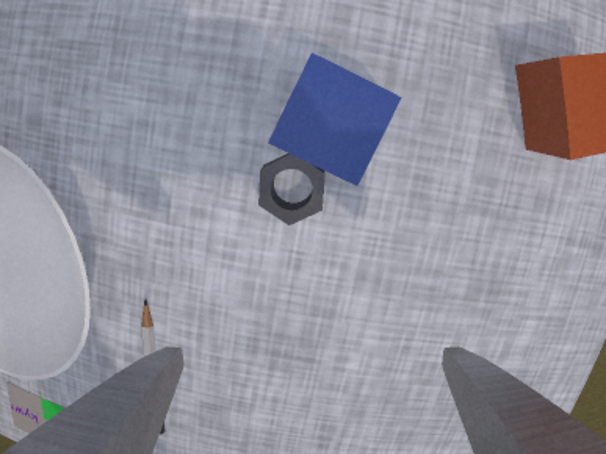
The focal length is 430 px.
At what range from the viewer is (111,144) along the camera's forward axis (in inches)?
8.88

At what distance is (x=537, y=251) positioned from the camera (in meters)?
0.235

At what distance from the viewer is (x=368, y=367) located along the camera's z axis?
0.848ft

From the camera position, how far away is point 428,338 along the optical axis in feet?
0.827

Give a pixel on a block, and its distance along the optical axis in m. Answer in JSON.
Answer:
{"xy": [580, 104], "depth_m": 0.165}

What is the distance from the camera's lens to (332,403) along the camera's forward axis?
0.267m

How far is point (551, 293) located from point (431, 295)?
0.274ft

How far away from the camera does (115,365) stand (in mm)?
267

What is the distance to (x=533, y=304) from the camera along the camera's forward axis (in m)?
0.245

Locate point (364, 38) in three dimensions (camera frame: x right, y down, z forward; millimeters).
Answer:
(32, -97, 206)

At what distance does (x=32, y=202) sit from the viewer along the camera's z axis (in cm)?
23.3

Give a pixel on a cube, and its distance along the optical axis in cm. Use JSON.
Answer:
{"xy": [334, 119], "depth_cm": 17.6}

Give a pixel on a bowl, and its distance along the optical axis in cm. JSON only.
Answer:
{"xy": [0, 260], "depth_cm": 24.6}

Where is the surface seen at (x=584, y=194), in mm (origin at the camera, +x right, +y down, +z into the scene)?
(173, -14, 225)

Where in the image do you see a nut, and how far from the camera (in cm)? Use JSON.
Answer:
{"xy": [279, 204], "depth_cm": 21.8}
